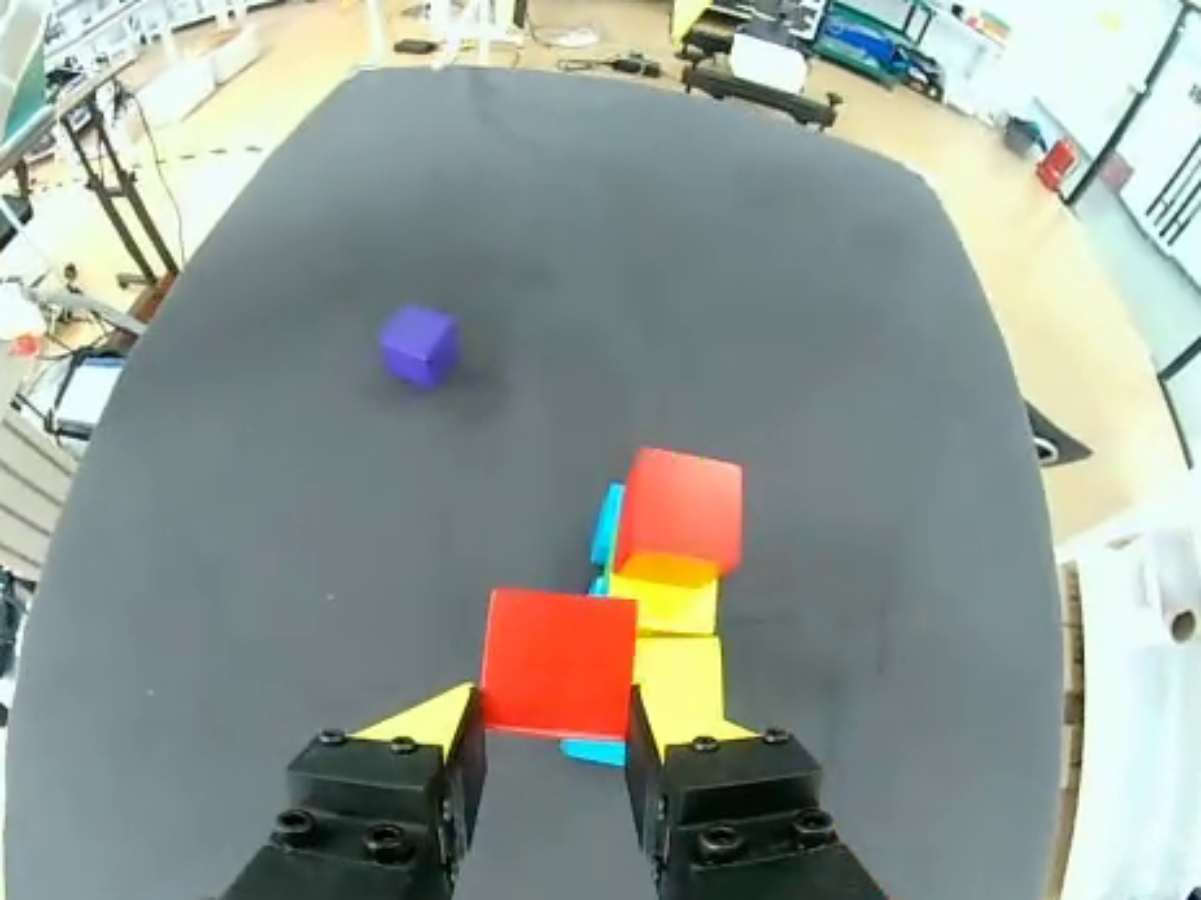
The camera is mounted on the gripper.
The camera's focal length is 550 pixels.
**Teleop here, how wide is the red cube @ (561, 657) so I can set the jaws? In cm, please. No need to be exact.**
3 centimeters

